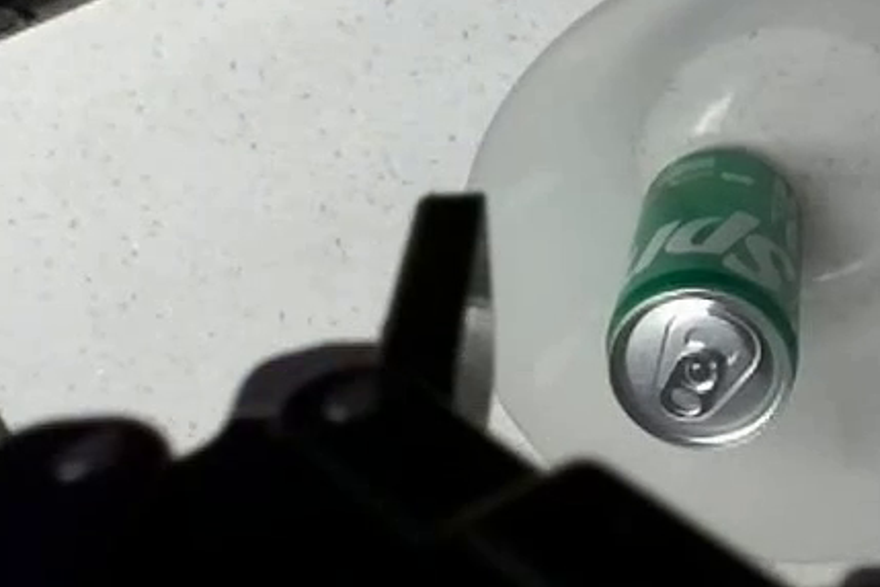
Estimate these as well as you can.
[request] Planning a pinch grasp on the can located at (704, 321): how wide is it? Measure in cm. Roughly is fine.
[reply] 5 cm
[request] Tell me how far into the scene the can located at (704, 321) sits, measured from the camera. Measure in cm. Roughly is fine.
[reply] 42 cm
